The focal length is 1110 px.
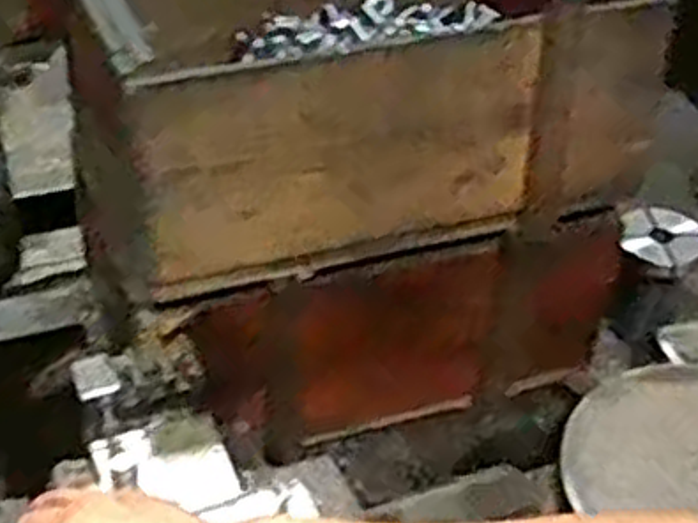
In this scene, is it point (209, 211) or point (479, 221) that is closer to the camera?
point (209, 211)

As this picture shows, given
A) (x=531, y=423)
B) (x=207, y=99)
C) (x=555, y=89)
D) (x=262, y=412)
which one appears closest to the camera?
(x=207, y=99)

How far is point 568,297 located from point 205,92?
385 mm

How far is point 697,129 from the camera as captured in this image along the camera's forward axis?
238.7 cm

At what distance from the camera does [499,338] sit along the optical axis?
84.1cm

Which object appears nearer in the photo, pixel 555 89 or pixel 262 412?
pixel 555 89

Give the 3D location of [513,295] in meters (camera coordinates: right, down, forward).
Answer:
(0.124, 0.026, 0.837)

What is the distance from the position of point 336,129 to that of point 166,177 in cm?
10.6

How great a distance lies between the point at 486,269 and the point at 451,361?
0.08 m

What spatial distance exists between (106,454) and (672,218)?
0.51 m

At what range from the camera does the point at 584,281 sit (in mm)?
875

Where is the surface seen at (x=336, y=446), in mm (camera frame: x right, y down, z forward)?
(-9, 134, 808)

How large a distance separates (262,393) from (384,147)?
0.660 feet

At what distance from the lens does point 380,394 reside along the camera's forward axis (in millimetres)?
817

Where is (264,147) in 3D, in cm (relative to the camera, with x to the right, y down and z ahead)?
(-4.9, -6.7, 64.3)

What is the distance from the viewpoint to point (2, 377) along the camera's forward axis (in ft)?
4.39

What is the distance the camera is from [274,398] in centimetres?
77.5

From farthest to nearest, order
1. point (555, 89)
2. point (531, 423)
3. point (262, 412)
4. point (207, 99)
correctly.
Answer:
point (531, 423)
point (262, 412)
point (555, 89)
point (207, 99)

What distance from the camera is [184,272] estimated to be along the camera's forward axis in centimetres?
66.4

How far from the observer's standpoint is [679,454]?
25.94 inches

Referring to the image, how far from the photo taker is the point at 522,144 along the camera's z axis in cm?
71.9

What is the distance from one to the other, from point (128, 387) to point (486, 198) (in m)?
0.27

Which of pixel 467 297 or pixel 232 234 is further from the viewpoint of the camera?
pixel 467 297
